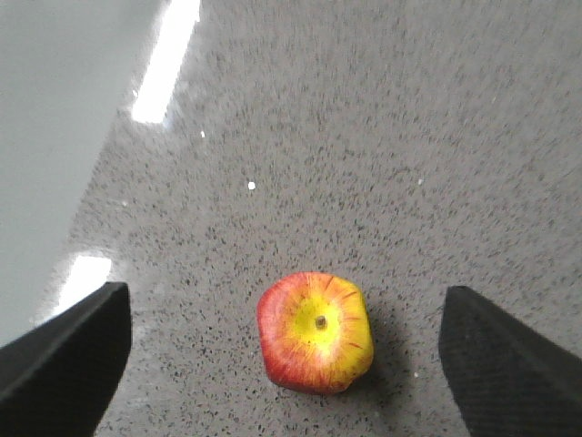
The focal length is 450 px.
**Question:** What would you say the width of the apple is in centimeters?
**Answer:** Something like 6 centimetres.

